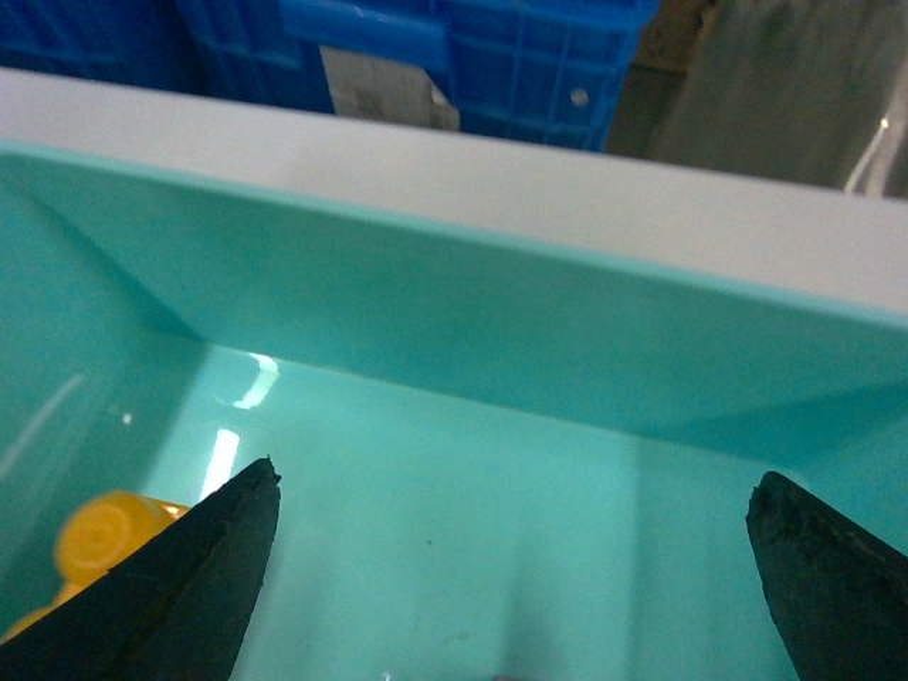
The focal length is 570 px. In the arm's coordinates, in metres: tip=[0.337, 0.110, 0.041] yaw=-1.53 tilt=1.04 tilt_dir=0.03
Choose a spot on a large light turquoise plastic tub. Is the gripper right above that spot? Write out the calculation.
Large light turquoise plastic tub: at (521, 436)
Where the gripper would land: (484, 583)
Error right in the picture ≈ 0.015 m
Error up in the picture ≈ 0.057 m
Picture right, in the arm's axes = (cos(yaw), sin(yaw)) = (cos(-1.53), sin(-1.53)) = (0.041, -0.999)
Picture up, in the arm's axes = (-sin(yaw), cos(yaw)) = (0.999, 0.041)
Move = error right * picture right + error up * picture up = 0.015 * (0.041, -0.999) + 0.057 * (0.999, 0.041) = (0.058, -0.013) m
Goal = tip + move = (0.337, 0.110) + (0.058, -0.013) = (0.395, 0.097) m
Length of the move = sqrt(0.058^2 + (-0.013)^2) = 0.059 m
Lined up (within 0.02 m)? 0.059 >= 0.02, so no
